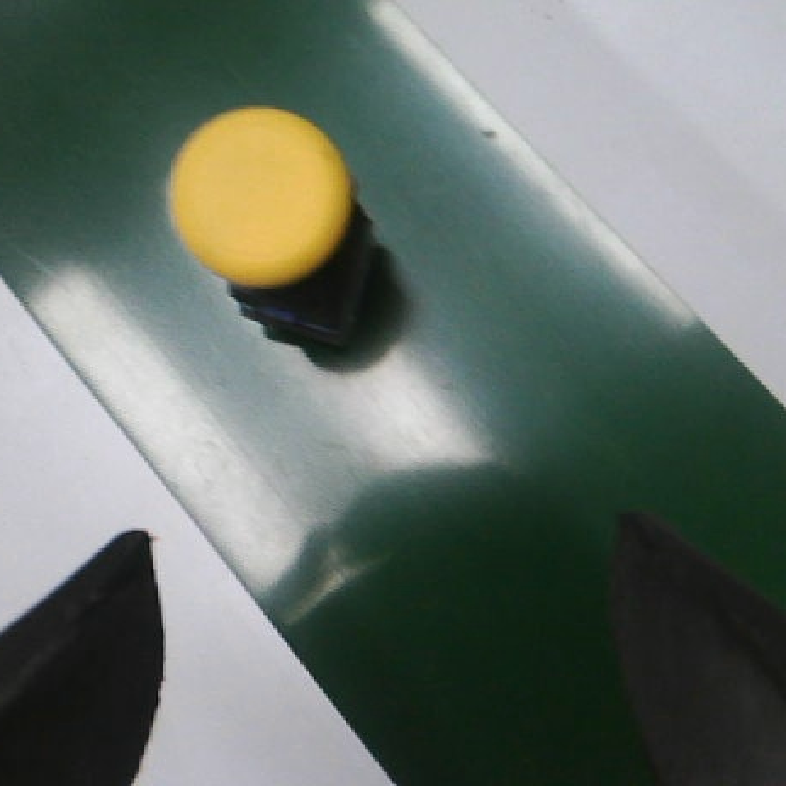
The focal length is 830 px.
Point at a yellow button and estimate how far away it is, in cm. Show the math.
Position in the image: (260, 190)
Edges: (196, 131), (324, 259)
Size in the image = √((324 - 196)² + (259 - 131)²) = 181 px
Physical size ≈ 3.8 cm
Depth = focal length · physical size / size in the image = 830 · 3.8 / 181 = 17.4 cm
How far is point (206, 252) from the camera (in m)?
0.173
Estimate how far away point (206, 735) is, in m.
0.299
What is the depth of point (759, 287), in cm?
30.7
